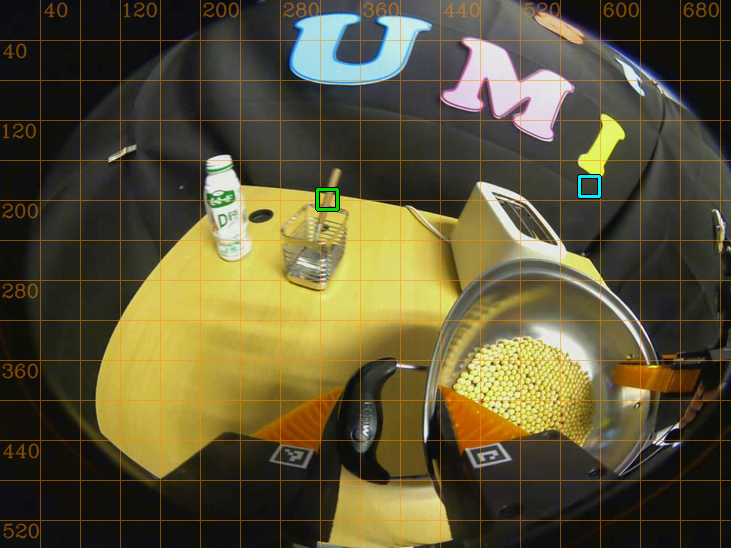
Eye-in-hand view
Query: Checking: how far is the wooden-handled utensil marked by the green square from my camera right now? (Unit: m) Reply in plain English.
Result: Along the camera's viewing axis, the wooden-handled utensil marked by the green square is 0.38 m out.
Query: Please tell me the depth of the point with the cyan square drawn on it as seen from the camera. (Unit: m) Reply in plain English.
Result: The camera sees the point with the cyan square drawn on it at a depth of 0.54 m.
